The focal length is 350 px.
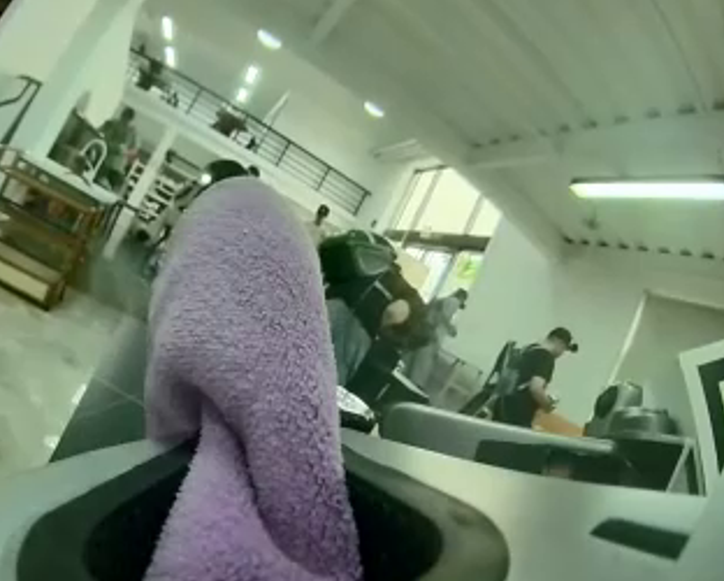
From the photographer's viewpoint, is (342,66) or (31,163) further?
(342,66)

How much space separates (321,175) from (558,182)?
2.72 metres

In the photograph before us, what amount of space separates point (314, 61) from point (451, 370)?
145.96 inches

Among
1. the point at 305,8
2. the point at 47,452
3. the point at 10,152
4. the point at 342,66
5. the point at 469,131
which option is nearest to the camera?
the point at 47,452

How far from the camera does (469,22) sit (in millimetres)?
1994

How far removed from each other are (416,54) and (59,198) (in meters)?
2.83

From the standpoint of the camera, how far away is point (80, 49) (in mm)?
1621

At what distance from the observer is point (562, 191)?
345.1cm

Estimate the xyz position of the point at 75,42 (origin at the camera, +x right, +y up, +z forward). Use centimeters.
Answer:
(-193.9, 181.6, 159.0)

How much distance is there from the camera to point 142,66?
10.801ft

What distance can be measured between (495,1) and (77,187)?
9.506 ft

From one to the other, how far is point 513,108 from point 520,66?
480 mm

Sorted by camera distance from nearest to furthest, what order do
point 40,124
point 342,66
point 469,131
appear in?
point 40,124, point 342,66, point 469,131

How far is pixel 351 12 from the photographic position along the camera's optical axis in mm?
2251

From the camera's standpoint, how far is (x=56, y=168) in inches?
67.61

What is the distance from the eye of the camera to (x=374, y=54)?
2.68m

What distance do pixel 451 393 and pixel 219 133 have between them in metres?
4.29

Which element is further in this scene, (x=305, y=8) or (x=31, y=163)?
(x=305, y=8)

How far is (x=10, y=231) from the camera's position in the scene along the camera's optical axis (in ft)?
5.48

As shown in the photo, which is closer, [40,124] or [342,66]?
[40,124]

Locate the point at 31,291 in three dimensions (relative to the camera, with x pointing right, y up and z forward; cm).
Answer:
(-188.9, -5.1, 145.6)

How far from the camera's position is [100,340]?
1.71 m

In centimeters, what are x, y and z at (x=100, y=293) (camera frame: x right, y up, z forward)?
(-195.4, -6.4, 218.0)
